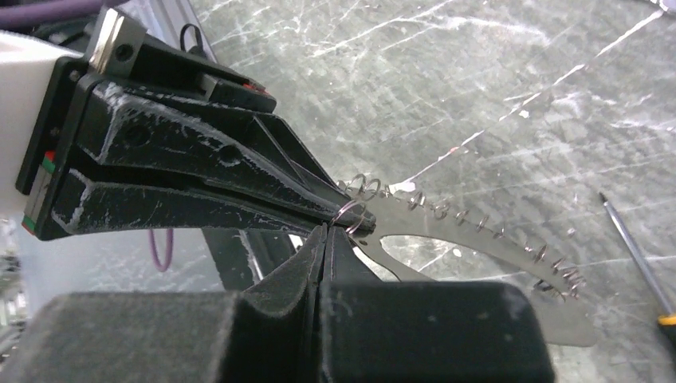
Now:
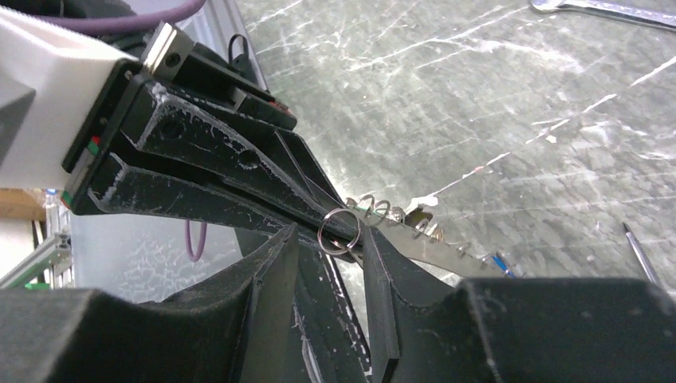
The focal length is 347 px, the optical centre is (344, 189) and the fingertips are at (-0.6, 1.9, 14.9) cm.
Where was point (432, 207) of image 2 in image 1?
[410, 193]
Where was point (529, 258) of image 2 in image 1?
[511, 237]
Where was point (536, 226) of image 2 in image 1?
[515, 203]
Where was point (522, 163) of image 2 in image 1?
[497, 141]
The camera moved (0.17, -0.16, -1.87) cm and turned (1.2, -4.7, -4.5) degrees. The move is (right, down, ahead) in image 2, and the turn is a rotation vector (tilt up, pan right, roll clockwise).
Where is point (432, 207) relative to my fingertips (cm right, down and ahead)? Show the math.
In image 1: (410, 193)
Lens distortion: small
Without the rotation = (410, 193) rotated by (-1.2, 4.7, 4.5) degrees = (439, 207)
Disparity in x = 439 - 432 = 7 px, too small to triangulate
Estimated depth ≈ 36.0 cm
Right of the camera = (x - centre x) * depth / focal length = (432 - 344) * 36.0 / 347 = 9.1 cm
Down from the camera = (y - centre y) * depth / focal length = (207 - 189) * 36.0 / 347 = 1.9 cm
From the fingertips = (right, down, depth) - fingertips = (9.1, 1.9, 36.0) - (-0.6, 1.9, 14.9) = (9.7, 0.0, 21.1) cm
Between the fingers? no
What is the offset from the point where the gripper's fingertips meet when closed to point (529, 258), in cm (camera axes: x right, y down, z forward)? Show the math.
In image 1: (511, 237)
Lens distortion: small
Without the rotation = (511, 237) rotated by (-1.2, 4.7, 4.5) degrees = (543, 261)
Disparity in x = 543 - 529 = 14 px
Pixels from centre = 543 - 344 = 199 px
Depth = (focal length * move right - pixels from centre * move ahead) / disparity = (347 * 0.17 - 199 * (-1.87)) / 14 = (58.99 - (-372.13)) / 14 = 431.12 / 14 = 30.8 cm
Right of the camera ≈ 16.6 cm
Down from the camera ≈ 6.2 cm
From the fingertips = (right, down, depth) - fingertips = (16.6, 6.2, 30.8) - (-0.6, 1.9, 14.9) = (17.2, 4.3, 15.9) cm
Between the fingers? no
